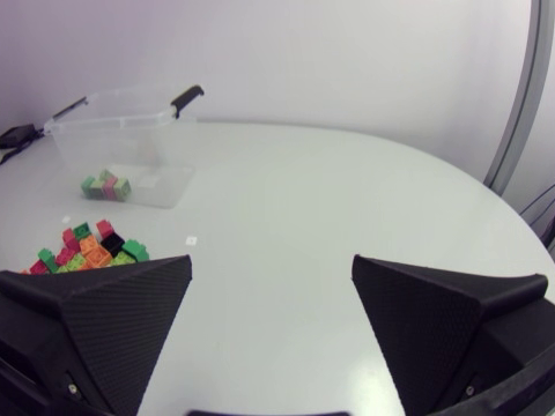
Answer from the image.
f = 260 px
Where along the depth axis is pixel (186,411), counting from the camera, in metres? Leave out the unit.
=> 0.197
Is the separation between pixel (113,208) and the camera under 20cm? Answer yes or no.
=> no
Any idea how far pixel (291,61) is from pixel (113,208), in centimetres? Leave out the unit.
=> 55.9
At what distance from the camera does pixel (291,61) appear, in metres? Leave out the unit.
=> 0.623
